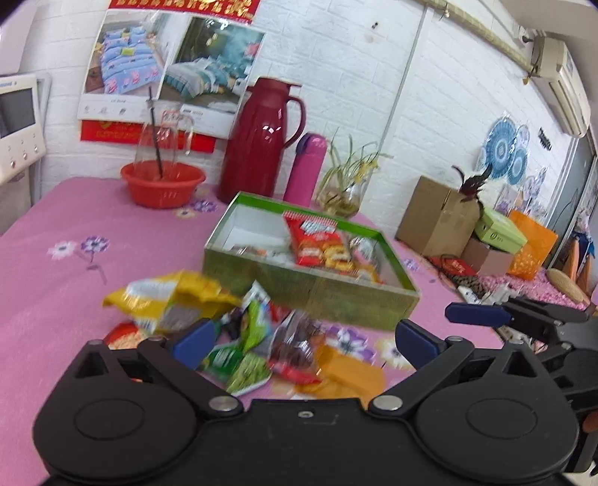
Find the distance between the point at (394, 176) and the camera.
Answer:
~879 mm
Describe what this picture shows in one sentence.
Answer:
A black gripper reaches over a table with a pink floral cloth, where packaged snacks lie in front of and inside an open box, with jugs, a basin and a plant behind them against a white brick wall.
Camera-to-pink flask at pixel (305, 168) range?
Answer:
~587 mm
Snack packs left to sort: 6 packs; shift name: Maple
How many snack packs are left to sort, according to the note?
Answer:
There are 6 packs left to sort.
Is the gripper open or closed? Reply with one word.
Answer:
Open
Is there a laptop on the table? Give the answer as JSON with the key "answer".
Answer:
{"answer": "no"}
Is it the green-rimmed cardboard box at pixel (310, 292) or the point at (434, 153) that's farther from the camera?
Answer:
the point at (434, 153)
